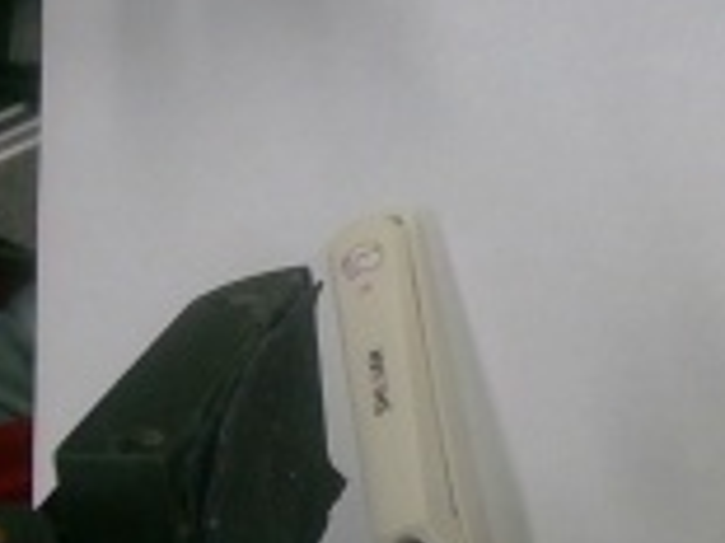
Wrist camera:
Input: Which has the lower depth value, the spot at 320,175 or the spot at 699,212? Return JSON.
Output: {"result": "spot at 699,212"}
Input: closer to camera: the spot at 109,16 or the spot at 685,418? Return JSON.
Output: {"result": "spot at 685,418"}
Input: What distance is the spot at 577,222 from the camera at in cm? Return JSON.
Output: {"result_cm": 15.9}
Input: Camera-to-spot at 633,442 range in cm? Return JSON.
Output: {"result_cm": 13.6}
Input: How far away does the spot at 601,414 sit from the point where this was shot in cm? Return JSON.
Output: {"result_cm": 14.0}
